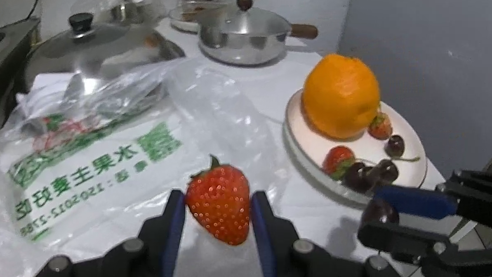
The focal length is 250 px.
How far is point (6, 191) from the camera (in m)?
0.191
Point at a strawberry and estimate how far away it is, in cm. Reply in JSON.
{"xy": [218, 204], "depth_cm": 11.1}
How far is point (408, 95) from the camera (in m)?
0.418
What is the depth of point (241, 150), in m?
0.212
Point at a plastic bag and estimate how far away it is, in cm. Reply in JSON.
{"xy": [119, 157], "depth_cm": 25.1}
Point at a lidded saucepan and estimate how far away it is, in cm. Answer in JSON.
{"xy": [242, 38], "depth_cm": 35.6}
